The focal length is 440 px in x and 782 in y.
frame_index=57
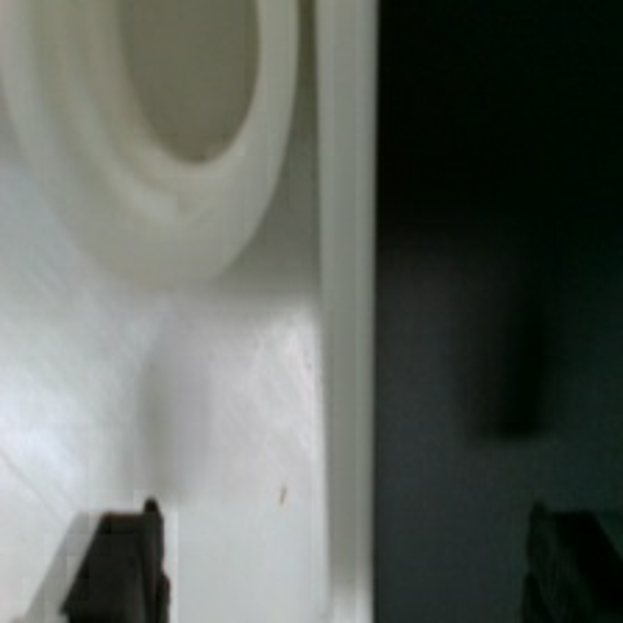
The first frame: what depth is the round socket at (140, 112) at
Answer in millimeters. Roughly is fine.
83 millimetres
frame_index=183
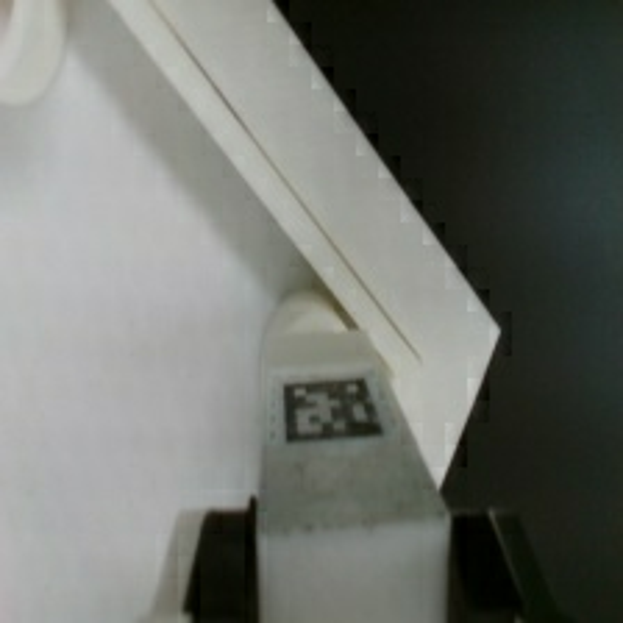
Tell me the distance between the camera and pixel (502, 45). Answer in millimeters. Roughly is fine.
167 millimetres
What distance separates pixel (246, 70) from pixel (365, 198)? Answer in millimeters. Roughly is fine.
41 millimetres
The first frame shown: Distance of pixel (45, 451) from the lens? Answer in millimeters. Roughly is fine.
100 millimetres
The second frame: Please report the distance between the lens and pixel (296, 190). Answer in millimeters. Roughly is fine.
130 millimetres
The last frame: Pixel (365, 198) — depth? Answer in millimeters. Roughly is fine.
134 millimetres
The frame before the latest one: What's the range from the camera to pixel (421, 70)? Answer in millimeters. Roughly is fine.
83 millimetres
